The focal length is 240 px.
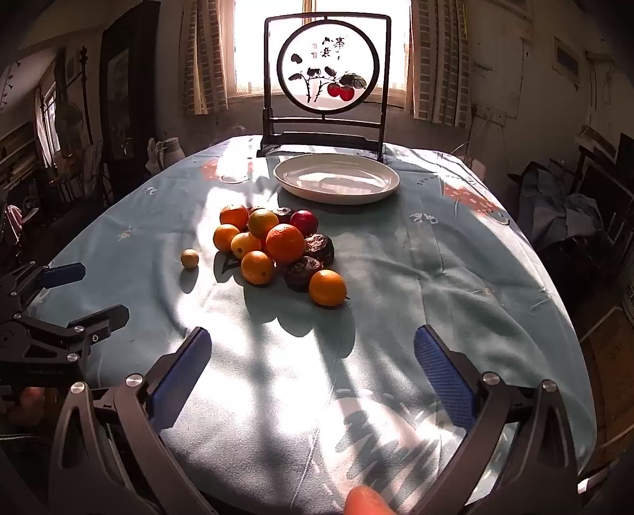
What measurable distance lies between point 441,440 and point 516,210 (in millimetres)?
1247

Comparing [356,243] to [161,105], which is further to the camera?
[161,105]

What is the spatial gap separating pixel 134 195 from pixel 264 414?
22.96 inches

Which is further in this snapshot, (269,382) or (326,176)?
(326,176)

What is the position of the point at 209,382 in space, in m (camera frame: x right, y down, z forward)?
(-0.086, 0.103, 0.170)

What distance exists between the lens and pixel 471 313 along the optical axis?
0.220 meters

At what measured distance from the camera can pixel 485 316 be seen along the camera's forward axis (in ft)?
0.693

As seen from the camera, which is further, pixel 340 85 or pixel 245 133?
pixel 245 133

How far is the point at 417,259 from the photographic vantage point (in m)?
0.302

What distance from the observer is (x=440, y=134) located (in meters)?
1.027

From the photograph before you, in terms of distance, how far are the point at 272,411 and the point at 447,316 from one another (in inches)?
7.58

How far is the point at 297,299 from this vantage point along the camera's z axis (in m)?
0.255

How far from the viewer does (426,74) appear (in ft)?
2.431

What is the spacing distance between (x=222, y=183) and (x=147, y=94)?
1.489 meters

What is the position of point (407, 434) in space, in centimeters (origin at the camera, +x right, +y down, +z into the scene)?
(6.8, 12.8, 13.4)

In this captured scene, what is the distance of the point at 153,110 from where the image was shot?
3.988 feet

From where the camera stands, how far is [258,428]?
0.137 metres

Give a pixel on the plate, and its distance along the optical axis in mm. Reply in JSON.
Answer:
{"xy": [337, 180], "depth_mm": 502}
